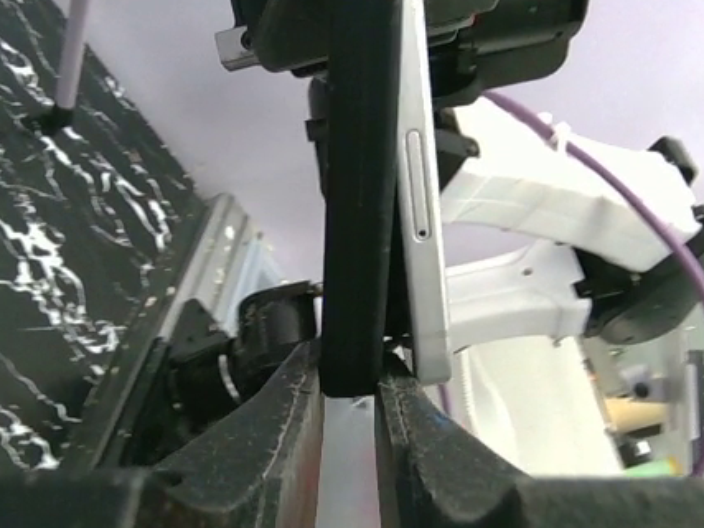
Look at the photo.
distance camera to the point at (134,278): 55.2 centimetres
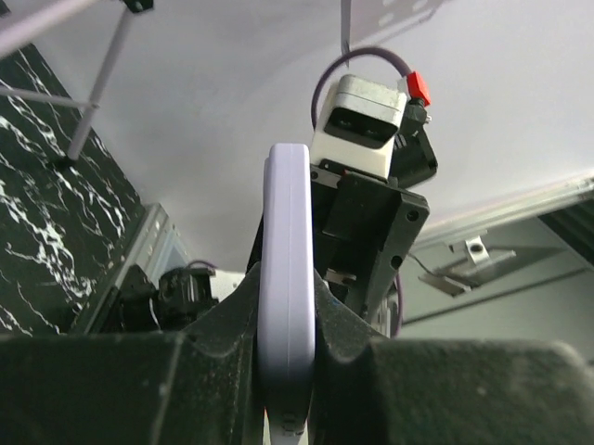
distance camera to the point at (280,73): 62.5 centimetres
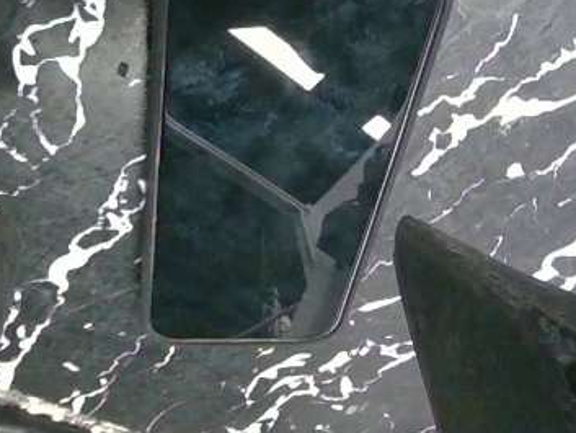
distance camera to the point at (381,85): 17.7 centimetres
